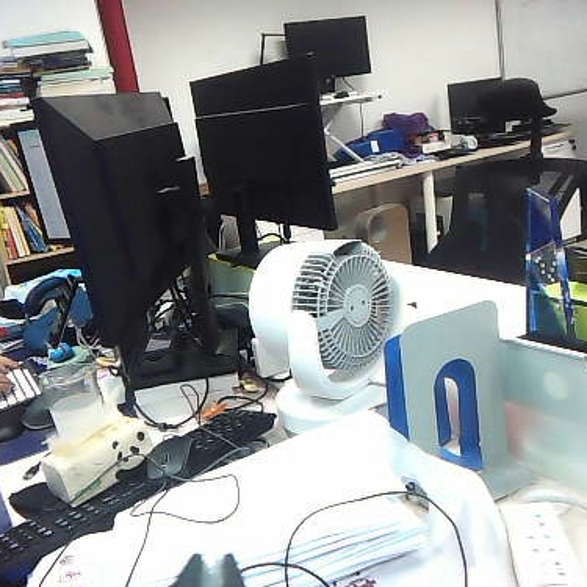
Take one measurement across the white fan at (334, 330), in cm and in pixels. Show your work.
Physical size ≈ 22.7 cm
Endpoints: (256, 344), (397, 320)
Apparent size = sqrt((397 - 256)^2 + (344 - 320)^2) = 143 px
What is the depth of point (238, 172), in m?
1.765
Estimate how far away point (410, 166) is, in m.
3.736
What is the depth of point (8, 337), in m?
1.843
